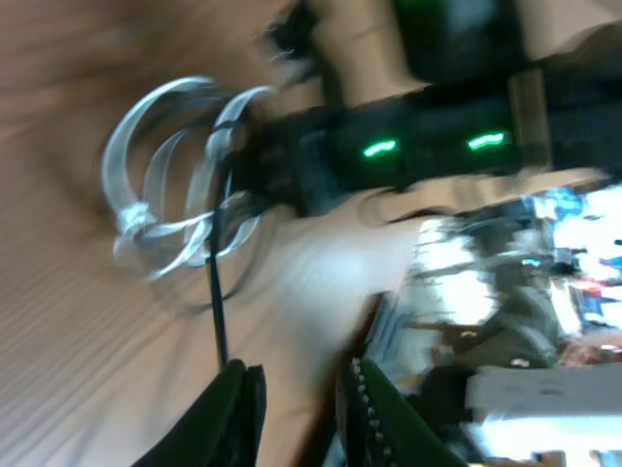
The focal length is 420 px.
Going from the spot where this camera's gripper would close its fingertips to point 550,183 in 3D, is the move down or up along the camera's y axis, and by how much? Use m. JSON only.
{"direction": "up", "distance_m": 0.059}

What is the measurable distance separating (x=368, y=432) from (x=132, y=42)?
397 mm

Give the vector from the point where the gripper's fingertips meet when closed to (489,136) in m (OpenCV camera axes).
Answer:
(0.095, -0.084, 0.123)

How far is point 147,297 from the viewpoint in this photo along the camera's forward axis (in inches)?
12.86

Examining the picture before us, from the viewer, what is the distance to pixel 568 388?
13.57 inches

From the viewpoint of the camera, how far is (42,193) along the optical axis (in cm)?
27.9

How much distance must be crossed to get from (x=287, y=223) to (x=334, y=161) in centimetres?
23.9

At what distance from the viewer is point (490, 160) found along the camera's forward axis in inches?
8.77

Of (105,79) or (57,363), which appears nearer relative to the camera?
(57,363)

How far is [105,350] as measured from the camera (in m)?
0.291

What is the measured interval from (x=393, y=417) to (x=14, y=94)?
325 millimetres

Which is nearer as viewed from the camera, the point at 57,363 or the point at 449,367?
the point at 57,363

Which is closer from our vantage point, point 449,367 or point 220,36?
point 449,367

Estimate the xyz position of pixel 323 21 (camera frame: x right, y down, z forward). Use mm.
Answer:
(7, -130, 257)

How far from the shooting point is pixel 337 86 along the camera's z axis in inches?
10.28

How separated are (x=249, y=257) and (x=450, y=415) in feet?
0.789

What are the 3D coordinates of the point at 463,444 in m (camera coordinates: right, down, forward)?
(0.137, 0.189, 0.378)

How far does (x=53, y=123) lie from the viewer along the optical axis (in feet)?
0.972

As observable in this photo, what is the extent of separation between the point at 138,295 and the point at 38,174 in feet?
0.360

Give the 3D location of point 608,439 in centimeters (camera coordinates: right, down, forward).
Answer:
(22.5, 15.6, 32.0)

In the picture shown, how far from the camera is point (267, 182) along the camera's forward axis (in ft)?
0.965

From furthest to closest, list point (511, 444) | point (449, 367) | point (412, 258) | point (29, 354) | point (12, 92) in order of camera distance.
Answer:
point (412, 258), point (449, 367), point (511, 444), point (12, 92), point (29, 354)

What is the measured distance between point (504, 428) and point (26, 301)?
0.375 meters

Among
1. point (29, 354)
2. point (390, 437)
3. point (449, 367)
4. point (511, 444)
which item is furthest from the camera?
point (449, 367)

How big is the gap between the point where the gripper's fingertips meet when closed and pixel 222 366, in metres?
0.299

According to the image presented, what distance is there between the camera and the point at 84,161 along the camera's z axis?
0.309 m

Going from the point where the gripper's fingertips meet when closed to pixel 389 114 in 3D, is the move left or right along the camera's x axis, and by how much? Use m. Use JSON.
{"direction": "right", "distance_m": 0.048}
